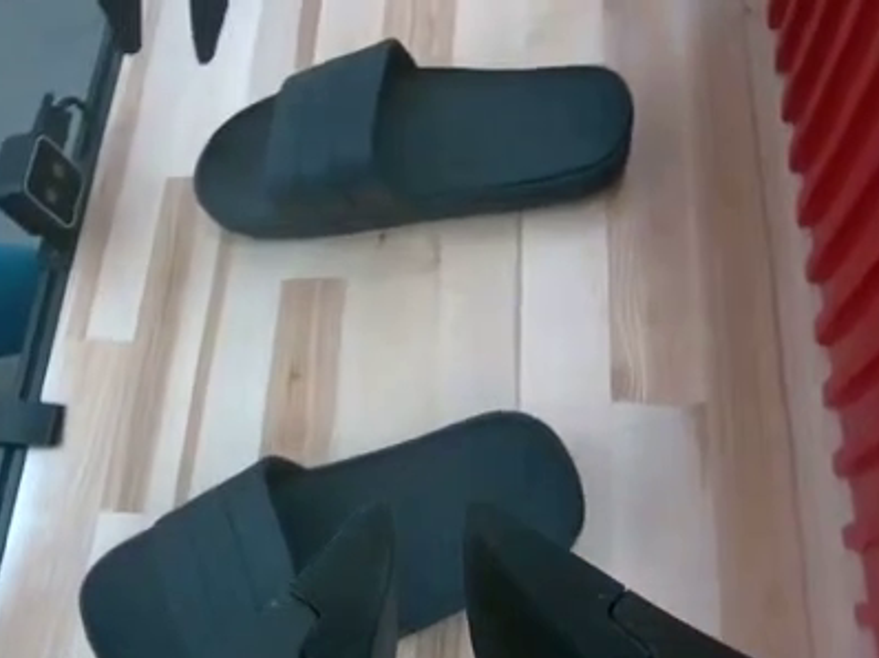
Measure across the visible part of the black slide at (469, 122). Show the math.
True size ≈ 23.9 cm
Endpoints: (200, 160), (631, 100)
Size in the image = sqrt((631 - 200)^2 + (160 - 100)^2) = 435 px
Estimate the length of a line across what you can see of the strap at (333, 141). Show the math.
True size ≈ 8.4 cm
Endpoints: (322, 205), (349, 53)
Size in the image = sqrt((349 - 322)^2 + (205 - 53)^2) = 154 px
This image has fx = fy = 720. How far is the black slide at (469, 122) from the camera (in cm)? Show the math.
Depth = focal length * true size / size in the image = 720 * 23.9 / 435 = 39.6 cm
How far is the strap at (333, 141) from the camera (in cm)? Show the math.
Depth = focal length * true size / size in the image = 720 * 8.4 / 154 = 39.3 cm
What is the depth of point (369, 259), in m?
0.402
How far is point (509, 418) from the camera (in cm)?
32.2
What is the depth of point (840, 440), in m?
0.319
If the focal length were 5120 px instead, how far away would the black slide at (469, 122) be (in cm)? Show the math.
Depth = focal length * true size / size in the image = 5120 * 23.9 / 435 = 281.3 cm
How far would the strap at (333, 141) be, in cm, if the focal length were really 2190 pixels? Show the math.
Depth = focal length * true size / size in the image = 2190 * 8.4 / 154 = 119.5 cm
